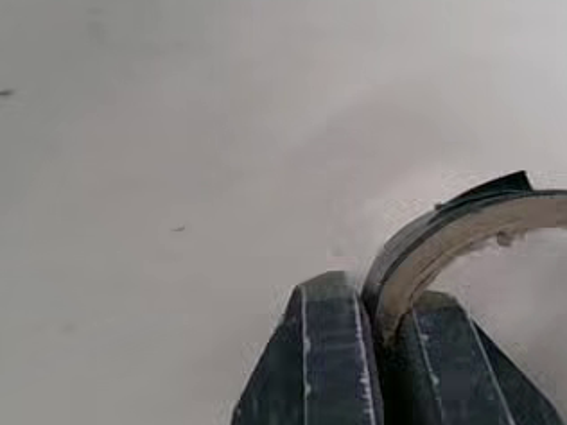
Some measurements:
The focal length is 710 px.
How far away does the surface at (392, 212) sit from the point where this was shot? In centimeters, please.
11.2
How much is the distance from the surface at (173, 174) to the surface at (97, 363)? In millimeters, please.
32
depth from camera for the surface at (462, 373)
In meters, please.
0.076
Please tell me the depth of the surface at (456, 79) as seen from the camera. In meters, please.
0.124
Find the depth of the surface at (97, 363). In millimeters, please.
107
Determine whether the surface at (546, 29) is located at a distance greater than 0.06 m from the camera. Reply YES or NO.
YES
